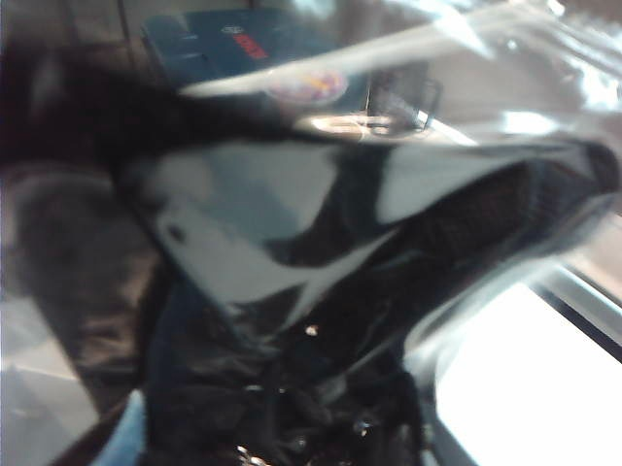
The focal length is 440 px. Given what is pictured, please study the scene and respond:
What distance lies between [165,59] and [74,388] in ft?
1.529

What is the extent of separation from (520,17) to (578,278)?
0.931ft

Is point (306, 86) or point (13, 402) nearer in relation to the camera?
point (13, 402)

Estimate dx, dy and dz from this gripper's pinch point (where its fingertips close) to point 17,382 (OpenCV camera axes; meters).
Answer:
(-0.211, 0.074, 0.230)

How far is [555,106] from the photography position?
477mm

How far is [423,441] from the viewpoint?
0.284 ft

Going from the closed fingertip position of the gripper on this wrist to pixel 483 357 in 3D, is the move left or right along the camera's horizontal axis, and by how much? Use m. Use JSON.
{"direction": "right", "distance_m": 0.143}

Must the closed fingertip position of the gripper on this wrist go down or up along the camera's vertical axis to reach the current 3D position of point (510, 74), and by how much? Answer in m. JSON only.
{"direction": "up", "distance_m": 0.219}

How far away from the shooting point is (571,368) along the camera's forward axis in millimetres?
351

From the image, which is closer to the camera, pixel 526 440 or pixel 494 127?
pixel 526 440

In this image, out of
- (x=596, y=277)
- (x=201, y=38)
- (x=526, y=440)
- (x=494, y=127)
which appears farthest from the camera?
(x=201, y=38)

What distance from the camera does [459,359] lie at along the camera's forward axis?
1.163 ft

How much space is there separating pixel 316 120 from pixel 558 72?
0.842 feet

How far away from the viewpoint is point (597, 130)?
444 millimetres

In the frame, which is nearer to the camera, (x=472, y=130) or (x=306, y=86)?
(x=306, y=86)

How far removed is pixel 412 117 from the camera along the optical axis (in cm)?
64.6

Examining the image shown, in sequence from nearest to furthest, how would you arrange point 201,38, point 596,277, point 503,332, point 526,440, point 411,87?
point 526,440
point 503,332
point 596,277
point 411,87
point 201,38

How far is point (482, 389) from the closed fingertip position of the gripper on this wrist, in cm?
28.6

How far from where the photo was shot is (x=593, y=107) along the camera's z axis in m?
0.442

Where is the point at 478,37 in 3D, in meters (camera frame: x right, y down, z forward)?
(0.195, -0.235, 0.536)

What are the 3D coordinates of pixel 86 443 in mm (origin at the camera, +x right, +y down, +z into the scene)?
(-41, 38, 79)

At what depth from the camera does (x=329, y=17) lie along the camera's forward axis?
0.813 m

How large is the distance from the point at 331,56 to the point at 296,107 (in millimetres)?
219

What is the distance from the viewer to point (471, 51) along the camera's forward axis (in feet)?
1.805

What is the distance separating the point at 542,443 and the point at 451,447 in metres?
0.279

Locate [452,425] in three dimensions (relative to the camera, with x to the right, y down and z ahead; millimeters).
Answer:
(95, 136, 312)

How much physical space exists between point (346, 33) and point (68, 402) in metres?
0.685
